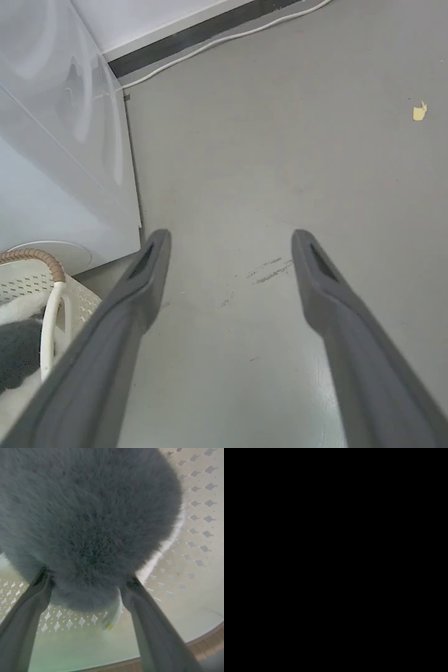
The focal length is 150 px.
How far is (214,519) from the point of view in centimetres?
13.4

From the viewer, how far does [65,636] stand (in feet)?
0.430

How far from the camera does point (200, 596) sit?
13.5 cm

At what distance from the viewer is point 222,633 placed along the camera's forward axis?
11.1 cm

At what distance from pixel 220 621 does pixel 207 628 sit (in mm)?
10

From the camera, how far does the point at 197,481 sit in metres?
0.139

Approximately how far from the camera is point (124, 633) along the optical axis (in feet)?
0.427

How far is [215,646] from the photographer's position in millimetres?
110

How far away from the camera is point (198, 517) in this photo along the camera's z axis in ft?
0.482

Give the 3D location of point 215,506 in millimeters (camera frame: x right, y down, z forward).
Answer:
(82, -42, 130)

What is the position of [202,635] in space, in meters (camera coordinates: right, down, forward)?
(0.062, 0.053, 0.115)

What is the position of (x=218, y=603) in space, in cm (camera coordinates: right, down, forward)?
(7.8, 3.2, 12.2)

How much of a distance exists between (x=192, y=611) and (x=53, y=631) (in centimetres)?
12.0

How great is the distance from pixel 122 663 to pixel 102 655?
0.016 m

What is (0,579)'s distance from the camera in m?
0.190

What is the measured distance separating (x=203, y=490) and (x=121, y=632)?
5.44 inches
